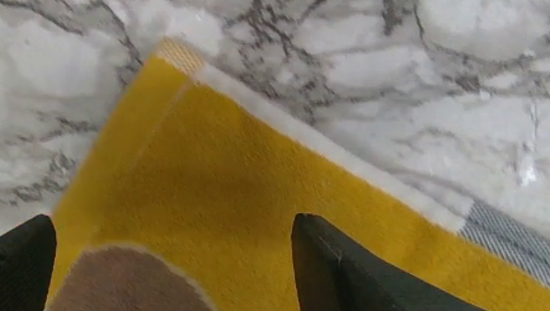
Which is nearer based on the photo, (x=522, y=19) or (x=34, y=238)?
(x=34, y=238)

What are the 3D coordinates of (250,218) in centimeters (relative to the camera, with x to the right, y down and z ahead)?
(-0.9, 2.1, 18.7)

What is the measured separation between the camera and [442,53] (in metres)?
0.180

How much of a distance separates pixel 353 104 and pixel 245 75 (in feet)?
0.119

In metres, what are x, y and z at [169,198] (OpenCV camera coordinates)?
(-0.036, 0.015, 0.183)

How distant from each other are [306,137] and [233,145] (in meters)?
0.025

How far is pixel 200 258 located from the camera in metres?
0.188

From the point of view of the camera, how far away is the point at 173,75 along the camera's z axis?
17.6 cm

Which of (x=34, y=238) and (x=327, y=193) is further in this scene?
(x=327, y=193)

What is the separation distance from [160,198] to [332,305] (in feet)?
0.290

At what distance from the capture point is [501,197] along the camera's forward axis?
19.7 cm

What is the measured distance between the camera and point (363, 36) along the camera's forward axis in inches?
6.98

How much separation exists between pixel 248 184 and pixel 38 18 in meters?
0.088

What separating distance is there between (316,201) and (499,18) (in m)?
0.079

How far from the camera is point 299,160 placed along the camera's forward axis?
186mm

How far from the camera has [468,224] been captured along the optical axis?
19.9cm

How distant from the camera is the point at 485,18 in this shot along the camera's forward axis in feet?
0.583

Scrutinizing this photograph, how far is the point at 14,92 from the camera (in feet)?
0.582

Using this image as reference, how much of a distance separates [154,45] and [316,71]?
0.174ft

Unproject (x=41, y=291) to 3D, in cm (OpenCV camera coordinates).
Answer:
(-5.7, 3.3, 12.8)
